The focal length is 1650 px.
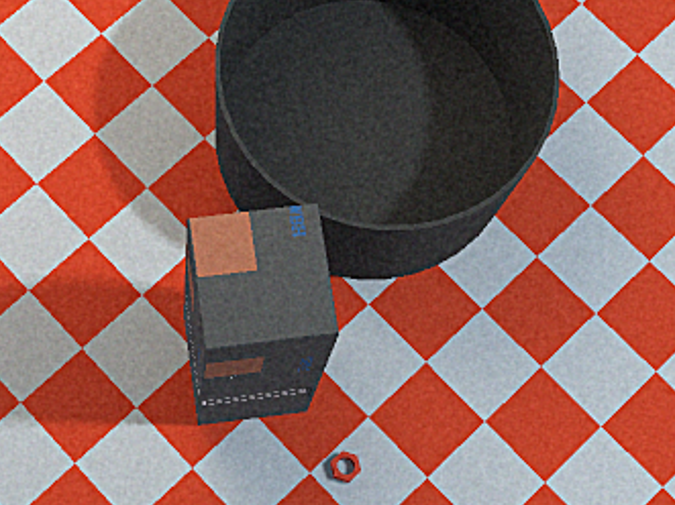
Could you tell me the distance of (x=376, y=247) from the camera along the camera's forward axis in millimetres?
963

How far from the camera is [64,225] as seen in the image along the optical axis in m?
1.029

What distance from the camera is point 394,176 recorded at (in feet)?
3.463

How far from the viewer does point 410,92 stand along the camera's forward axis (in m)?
1.073

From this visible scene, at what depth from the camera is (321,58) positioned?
42.28 inches

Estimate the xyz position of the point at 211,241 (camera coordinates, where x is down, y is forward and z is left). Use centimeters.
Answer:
(-0.6, 82.4, 6.3)

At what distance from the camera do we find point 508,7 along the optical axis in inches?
39.74

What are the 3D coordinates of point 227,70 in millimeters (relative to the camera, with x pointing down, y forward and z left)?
(-115, 1031, 69)

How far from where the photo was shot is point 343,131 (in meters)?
1.061

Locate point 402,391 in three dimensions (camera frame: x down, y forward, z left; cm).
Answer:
(8.5, 102.1, -3.9)

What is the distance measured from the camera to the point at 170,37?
42.22 inches

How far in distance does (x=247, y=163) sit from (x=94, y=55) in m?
0.182

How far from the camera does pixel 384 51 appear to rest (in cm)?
107.9
